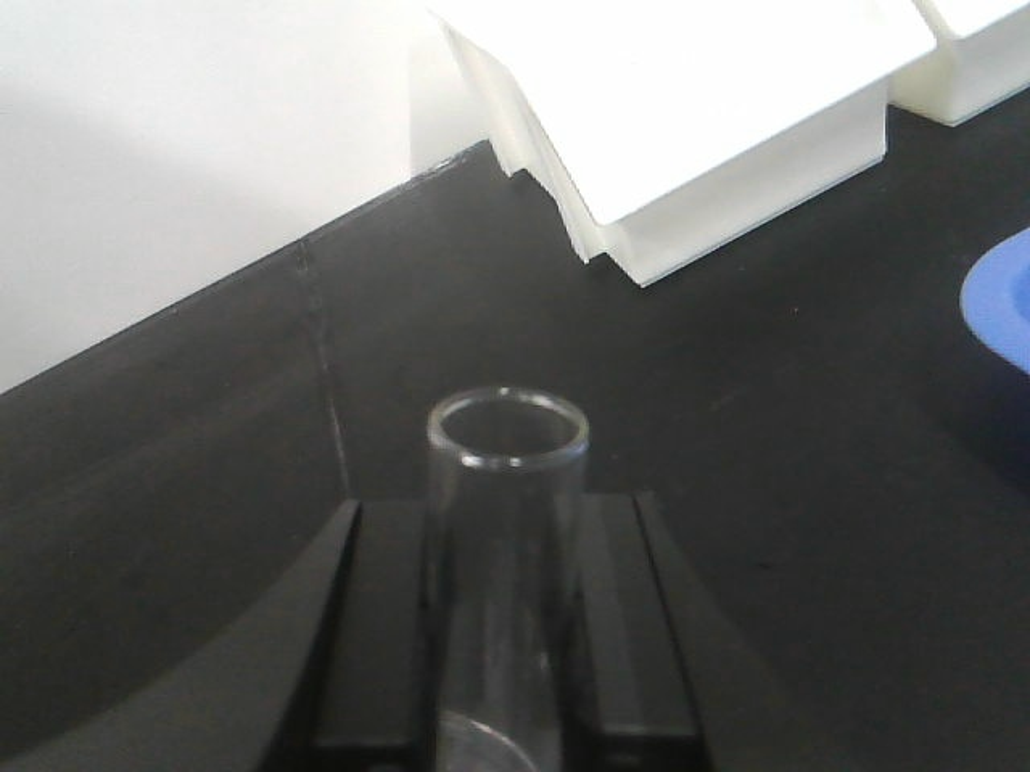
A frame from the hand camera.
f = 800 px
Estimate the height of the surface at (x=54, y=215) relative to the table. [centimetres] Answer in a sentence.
The surface at (x=54, y=215) is 9.9 cm above the table.
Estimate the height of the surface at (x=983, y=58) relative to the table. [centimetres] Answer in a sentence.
Measured up from the table, the surface at (x=983, y=58) is at 3.0 cm.
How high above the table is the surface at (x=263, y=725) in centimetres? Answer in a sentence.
Measured up from the table, the surface at (x=263, y=725) is at 16.6 cm.
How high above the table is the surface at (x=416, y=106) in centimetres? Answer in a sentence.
Relative to the table, the height of the surface at (x=416, y=106) is 4.7 cm.
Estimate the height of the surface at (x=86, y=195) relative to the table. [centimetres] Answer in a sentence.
The surface at (x=86, y=195) is 10.0 cm above the table.
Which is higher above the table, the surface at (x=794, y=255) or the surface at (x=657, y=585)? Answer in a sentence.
Of the surface at (x=794, y=255) and the surface at (x=657, y=585), the surface at (x=657, y=585) is higher.
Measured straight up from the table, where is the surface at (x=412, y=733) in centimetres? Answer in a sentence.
Relative to the table, the height of the surface at (x=412, y=733) is 15.3 cm.
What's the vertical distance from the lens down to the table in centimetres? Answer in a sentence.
The camera is 21.7 cm above the table.
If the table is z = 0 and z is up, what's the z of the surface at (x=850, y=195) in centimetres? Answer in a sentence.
The surface at (x=850, y=195) is 0.0 cm above the table.
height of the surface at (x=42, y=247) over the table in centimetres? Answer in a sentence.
Measured up from the table, the surface at (x=42, y=247) is at 8.5 cm.
